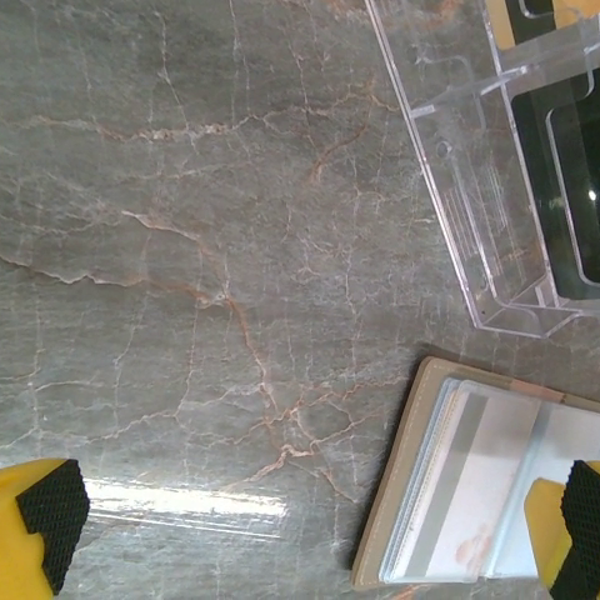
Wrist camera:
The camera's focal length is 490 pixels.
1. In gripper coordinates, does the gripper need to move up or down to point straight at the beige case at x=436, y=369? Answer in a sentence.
The gripper should go down.
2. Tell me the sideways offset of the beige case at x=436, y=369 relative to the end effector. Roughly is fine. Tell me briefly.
For the beige case at x=436, y=369: 2 in right.
